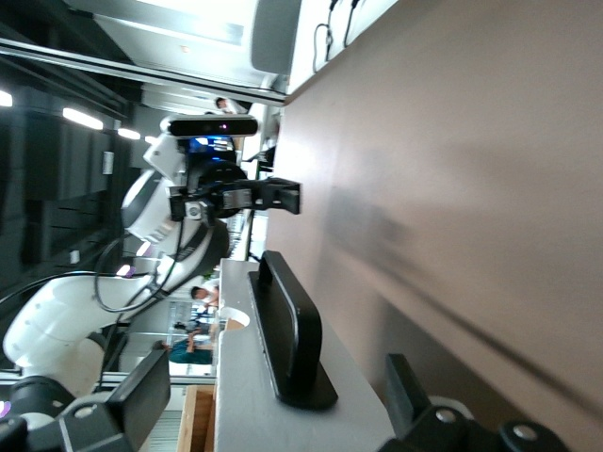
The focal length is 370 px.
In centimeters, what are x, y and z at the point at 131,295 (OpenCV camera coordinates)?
(-26.8, 10.5, 56.3)

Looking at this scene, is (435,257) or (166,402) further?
(435,257)

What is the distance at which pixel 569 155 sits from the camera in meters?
0.21

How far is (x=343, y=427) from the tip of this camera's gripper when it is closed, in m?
0.04

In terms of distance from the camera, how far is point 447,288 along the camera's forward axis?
12.23 inches

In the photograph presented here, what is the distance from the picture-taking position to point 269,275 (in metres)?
0.27

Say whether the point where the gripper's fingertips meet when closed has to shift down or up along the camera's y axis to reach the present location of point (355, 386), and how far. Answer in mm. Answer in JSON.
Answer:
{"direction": "down", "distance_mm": 19}

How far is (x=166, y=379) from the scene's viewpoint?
0.15 metres

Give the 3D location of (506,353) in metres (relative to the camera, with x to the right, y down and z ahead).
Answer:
(0.135, 0.084, 0.241)

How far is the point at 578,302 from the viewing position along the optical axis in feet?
0.65

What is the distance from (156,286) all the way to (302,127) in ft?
2.05

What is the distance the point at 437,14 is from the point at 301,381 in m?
0.40

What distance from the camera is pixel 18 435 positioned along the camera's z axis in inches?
3.78

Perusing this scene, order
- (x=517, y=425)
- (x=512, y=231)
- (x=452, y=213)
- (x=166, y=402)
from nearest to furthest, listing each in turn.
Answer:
(x=517, y=425), (x=166, y=402), (x=512, y=231), (x=452, y=213)

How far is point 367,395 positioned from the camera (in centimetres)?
17.5

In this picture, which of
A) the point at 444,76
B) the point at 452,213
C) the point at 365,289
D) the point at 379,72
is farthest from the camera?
the point at 379,72

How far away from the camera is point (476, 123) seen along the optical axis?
0.991 ft

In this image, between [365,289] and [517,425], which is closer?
[517,425]

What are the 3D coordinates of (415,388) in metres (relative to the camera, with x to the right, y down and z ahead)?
(0.037, 0.053, 0.120)

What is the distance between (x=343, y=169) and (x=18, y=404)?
1.870 ft

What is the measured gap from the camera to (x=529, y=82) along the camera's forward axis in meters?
0.25

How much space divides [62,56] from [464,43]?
51.29 inches

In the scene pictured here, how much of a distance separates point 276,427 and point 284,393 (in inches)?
0.67

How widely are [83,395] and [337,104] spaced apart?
0.66 meters

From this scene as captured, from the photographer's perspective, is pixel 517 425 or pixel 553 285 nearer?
pixel 517 425

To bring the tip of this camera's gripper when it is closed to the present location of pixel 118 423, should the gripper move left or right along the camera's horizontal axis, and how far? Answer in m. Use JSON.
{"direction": "left", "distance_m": 0.046}

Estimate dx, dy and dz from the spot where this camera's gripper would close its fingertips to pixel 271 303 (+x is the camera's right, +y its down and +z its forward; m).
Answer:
(-0.010, -0.009, 0.078)
